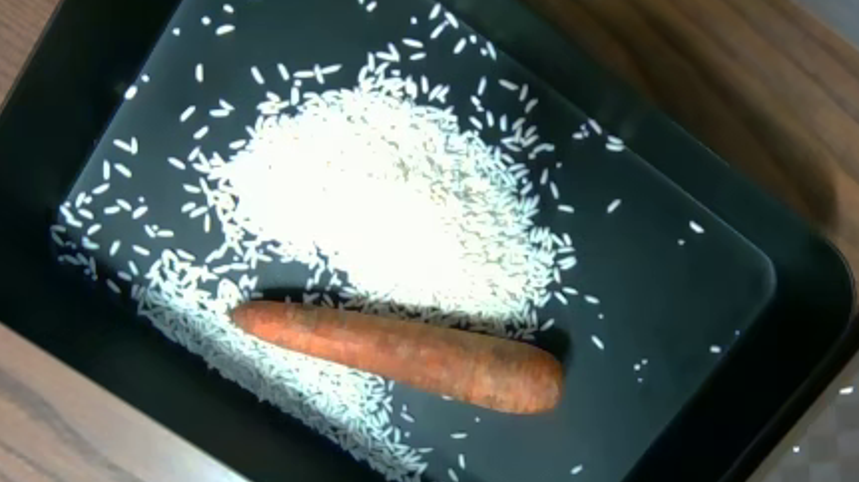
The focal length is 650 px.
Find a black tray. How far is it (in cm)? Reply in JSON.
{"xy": [744, 291], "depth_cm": 25.8}
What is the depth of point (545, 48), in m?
0.224
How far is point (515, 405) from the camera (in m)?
0.244
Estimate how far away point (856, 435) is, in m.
0.270
